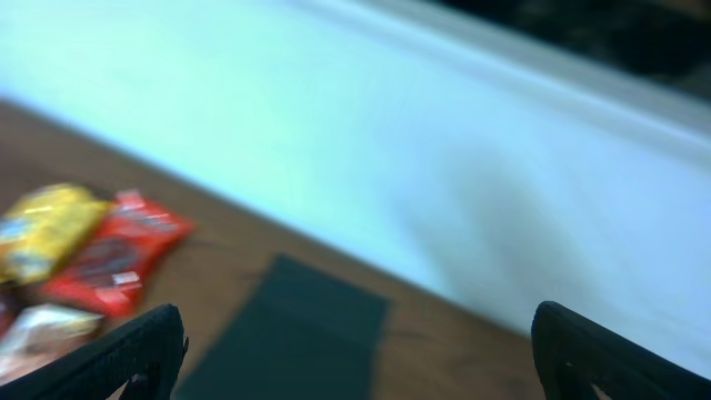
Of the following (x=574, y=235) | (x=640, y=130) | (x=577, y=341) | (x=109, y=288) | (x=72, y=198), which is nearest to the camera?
(x=577, y=341)

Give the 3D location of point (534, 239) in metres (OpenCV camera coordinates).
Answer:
(0.233, 0.053, 0.458)

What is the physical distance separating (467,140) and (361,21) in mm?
172

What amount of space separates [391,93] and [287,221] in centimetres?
30.4

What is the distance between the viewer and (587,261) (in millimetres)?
448

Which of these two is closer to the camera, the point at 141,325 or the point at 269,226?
the point at 141,325

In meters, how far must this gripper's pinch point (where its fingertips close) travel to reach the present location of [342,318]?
0.458

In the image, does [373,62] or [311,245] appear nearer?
[373,62]

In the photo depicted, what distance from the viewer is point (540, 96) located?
35.4cm

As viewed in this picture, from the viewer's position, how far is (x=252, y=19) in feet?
1.365

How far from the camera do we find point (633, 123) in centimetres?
34.4

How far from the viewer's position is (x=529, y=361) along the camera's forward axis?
1.760 ft

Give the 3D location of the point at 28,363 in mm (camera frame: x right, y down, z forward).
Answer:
(-368, 189, 407)

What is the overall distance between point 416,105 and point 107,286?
0.461m

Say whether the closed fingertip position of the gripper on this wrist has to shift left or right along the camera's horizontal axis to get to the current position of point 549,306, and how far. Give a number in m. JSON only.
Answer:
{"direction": "right", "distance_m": 0.049}

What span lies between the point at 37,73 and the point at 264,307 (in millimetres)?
577

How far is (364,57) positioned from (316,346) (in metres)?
0.371

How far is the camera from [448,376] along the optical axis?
0.505 metres

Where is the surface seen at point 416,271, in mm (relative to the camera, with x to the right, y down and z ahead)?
(103, 119, 581)

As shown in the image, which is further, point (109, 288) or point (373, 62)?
point (109, 288)

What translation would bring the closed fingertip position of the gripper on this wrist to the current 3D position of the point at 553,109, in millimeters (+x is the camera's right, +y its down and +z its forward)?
(202, -123, 263)

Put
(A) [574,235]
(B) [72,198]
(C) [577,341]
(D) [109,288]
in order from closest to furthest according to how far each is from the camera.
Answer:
1. (C) [577,341]
2. (A) [574,235]
3. (D) [109,288]
4. (B) [72,198]

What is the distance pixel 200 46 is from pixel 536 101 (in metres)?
0.408

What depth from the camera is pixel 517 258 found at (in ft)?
1.602

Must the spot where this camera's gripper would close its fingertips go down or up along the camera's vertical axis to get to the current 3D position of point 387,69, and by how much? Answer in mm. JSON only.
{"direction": "up", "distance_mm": 175}

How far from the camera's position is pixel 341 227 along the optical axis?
0.581 m

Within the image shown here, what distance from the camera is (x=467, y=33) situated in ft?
1.233
